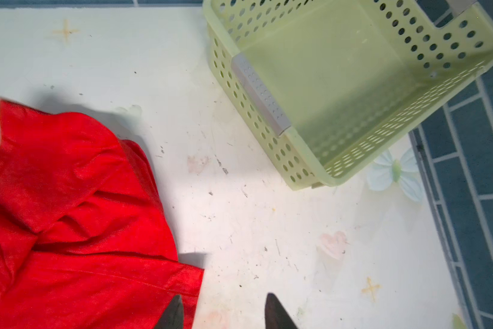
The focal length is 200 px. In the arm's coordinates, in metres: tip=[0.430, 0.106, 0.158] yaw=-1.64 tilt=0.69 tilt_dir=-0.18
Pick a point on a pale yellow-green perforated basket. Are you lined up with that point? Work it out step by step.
Pale yellow-green perforated basket: pixel (227, 78)
Spot straight below the gripper: (206, 261)
Gap right in the picture ≈ 0.018 m
Gap up in the picture ≈ 0.202 m
Picture right, in the arm's axes = (cos(yaw), sin(yaw)) = (cos(-1.64), sin(-1.64)) = (-0.069, -0.998)
Picture up, in the arm's axes = (-sin(yaw), cos(yaw)) = (0.998, -0.069)
Move = gap right × picture right + gap up × picture up = 0.018 × (-0.069, -0.998) + 0.202 × (0.998, -0.069) = (0.200, -0.032) m
Target = tip + move = (0.430, 0.106) + (0.200, -0.032) = (0.630, 0.074) m
Distance to move = √(0.200² + (-0.032)²) = 0.203 m
Lined up (within 0.02 m)? 0.203 ≥ 0.02, so no
